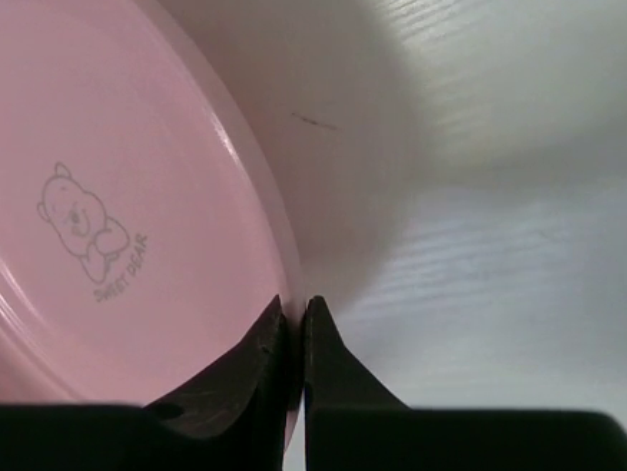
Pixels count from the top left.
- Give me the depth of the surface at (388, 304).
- Approximately 19.0 cm.
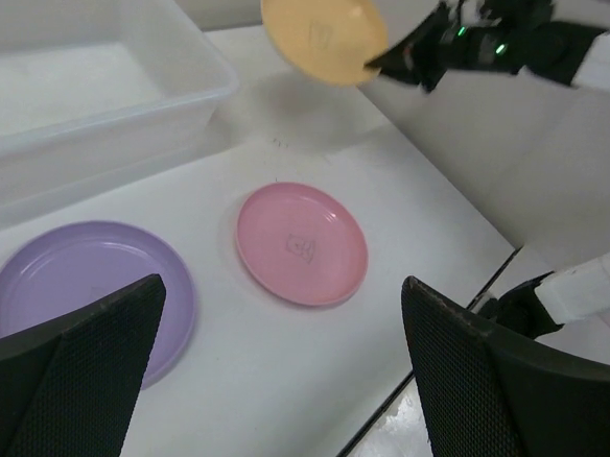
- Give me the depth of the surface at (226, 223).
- Approximately 56.3 cm.
